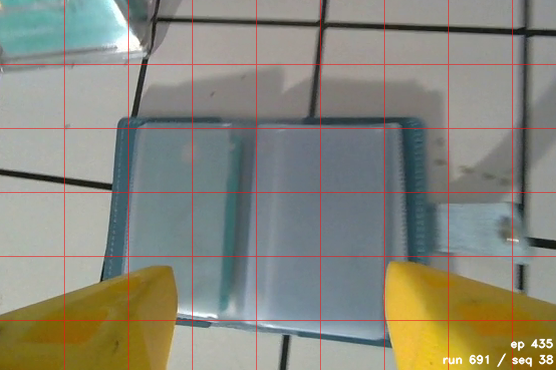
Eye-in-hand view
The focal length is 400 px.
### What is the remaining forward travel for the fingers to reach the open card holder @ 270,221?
85 mm.

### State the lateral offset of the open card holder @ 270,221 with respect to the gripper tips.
2 mm to the left.

